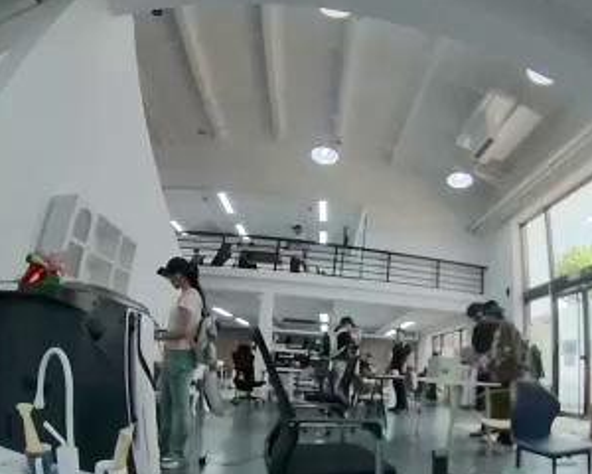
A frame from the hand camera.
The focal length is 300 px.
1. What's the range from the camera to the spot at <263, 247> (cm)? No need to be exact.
684 centimeters.
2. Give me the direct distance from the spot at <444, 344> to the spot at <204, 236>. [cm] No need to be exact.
604 centimeters.
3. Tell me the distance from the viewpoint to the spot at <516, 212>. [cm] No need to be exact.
520 centimeters.
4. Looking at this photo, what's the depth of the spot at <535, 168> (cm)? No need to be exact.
422 centimeters.
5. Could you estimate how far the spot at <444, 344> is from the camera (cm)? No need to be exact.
591 centimeters.
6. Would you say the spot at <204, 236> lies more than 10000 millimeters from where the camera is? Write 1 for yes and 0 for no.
0
